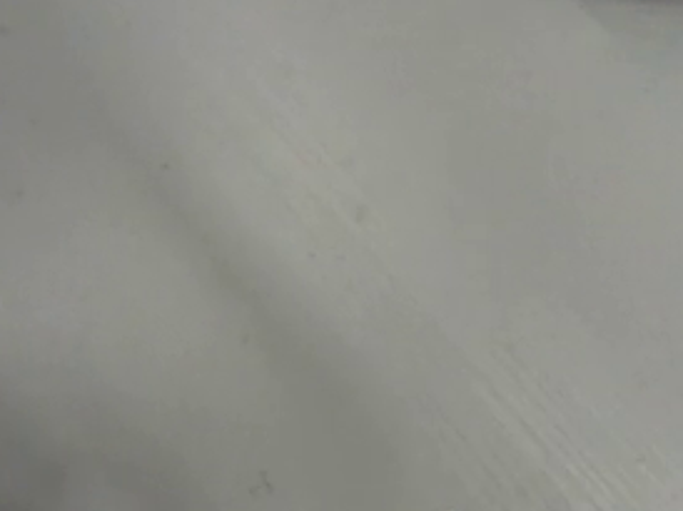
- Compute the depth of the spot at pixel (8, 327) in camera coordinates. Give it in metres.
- About 0.385 metres
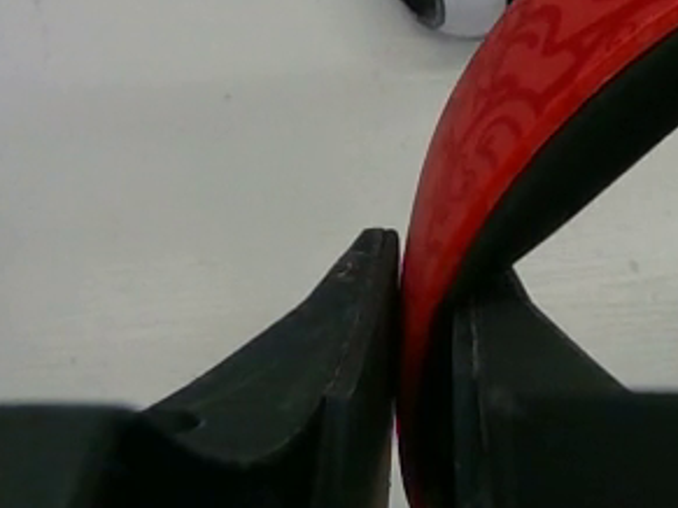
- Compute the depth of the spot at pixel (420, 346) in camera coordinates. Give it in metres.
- About 0.112 metres
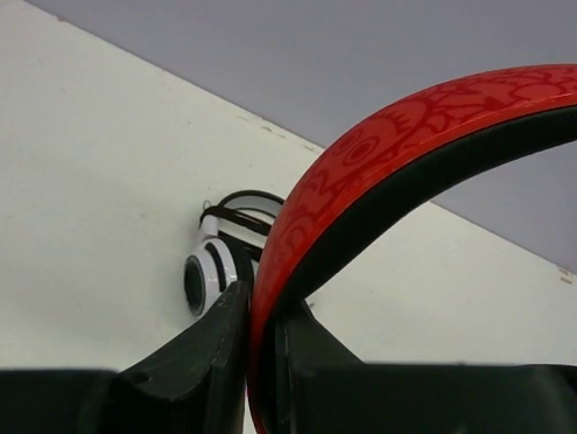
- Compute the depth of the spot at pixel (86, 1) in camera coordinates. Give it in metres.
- About 0.617 metres
